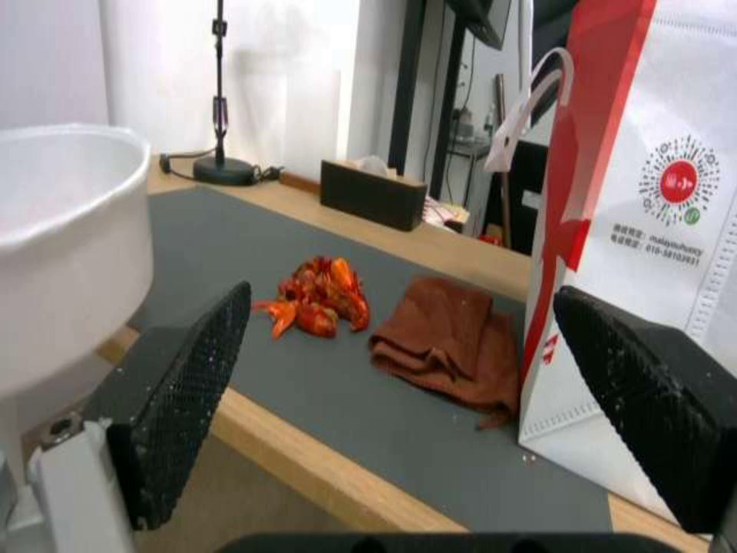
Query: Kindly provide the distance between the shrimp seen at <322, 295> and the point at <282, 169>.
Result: about 0.622 m
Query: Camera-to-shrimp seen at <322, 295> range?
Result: about 0.479 m
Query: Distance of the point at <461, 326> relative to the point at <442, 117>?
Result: about 1.125 m
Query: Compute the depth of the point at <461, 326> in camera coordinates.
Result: about 0.469 m
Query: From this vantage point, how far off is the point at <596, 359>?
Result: about 0.105 m
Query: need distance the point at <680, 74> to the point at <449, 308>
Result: about 0.302 m
